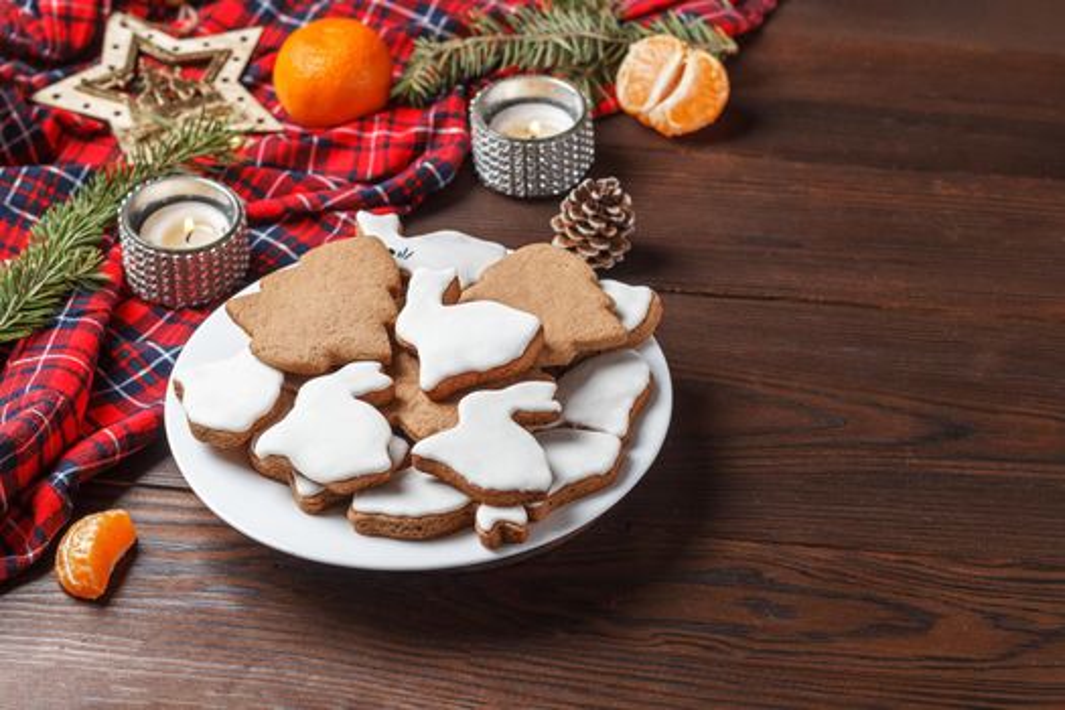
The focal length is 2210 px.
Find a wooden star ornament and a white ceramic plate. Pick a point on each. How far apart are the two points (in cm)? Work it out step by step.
Wooden star ornament: at (163, 82), depth ≈ 107.4 cm
White ceramic plate: at (333, 528), depth ≈ 82.1 cm
Offset in the image plane ≈ 22.3 cm
Depth offset = 107.4 − 82.1 = 25.3 cm
Distance = √(offset in the image plane² + depth offset²) = √(22.3² + 25.3²) = 33.7 cm
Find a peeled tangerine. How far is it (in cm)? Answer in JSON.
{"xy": [672, 86], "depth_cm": 105.1}
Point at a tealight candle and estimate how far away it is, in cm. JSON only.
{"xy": [183, 240], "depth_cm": 95.6}
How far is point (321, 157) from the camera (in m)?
1.038
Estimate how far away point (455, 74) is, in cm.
107.2
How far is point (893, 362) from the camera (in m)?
0.933
